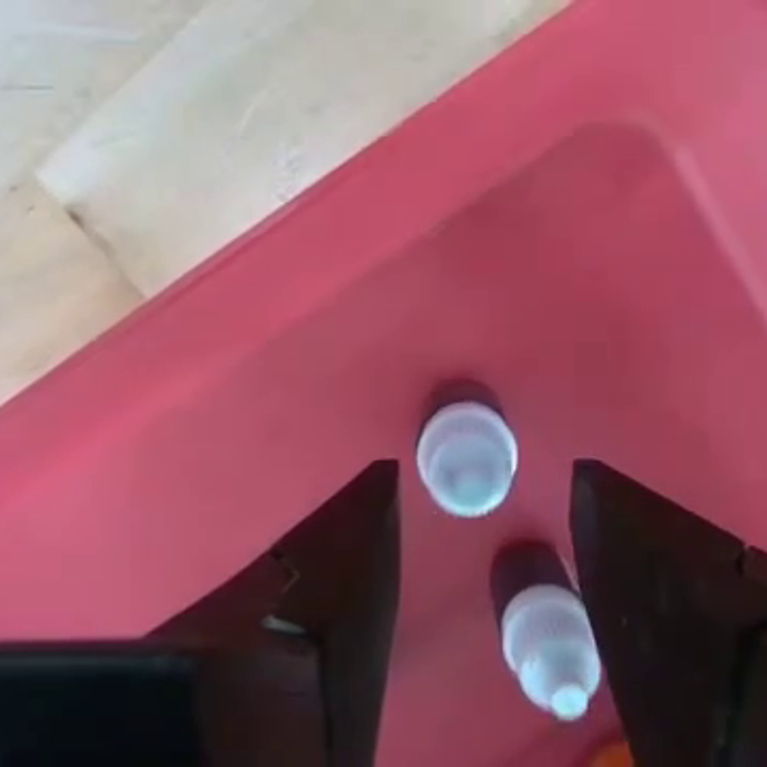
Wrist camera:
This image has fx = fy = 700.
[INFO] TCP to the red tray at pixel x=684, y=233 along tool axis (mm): 56
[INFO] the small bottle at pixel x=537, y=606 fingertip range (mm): 32
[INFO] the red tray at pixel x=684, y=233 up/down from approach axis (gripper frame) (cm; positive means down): -3.3
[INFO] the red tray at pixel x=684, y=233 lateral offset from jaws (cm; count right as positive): +4.4
